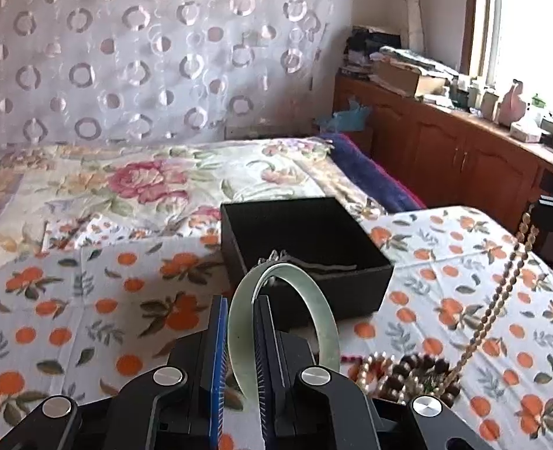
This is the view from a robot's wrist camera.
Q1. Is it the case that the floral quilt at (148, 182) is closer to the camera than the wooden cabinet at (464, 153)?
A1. Yes.

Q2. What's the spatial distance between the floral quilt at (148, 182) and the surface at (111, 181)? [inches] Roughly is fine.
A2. Approximately 5 in.

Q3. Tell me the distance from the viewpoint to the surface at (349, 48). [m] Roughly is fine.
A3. Approximately 2.15 m.

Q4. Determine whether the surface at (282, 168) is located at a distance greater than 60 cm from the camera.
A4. Yes.

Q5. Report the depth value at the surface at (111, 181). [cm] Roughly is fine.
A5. Approximately 109 cm.

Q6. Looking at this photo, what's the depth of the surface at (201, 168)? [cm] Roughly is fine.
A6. Approximately 122 cm.

